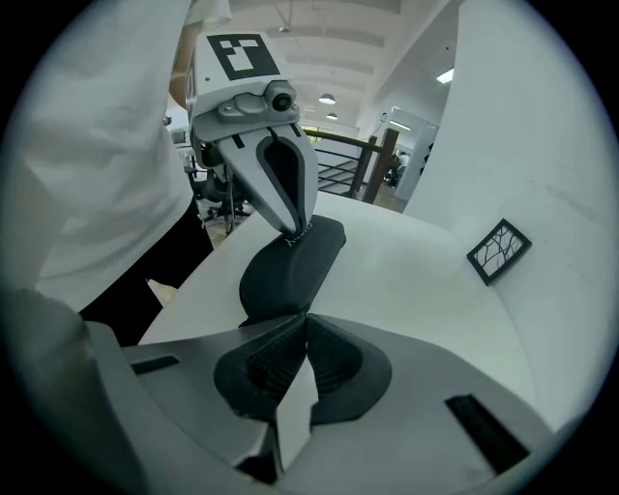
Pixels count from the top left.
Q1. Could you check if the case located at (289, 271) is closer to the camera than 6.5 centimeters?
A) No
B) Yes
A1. A)

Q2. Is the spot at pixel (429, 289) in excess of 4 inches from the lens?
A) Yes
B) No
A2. A)

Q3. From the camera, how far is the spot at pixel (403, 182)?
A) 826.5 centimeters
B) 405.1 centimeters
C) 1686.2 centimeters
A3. B)

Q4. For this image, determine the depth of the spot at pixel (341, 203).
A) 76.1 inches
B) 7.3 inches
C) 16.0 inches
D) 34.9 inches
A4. C)

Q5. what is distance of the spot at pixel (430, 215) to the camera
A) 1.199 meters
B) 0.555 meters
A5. B)

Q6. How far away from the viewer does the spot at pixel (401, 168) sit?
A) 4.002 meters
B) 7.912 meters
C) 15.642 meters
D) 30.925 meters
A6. A)

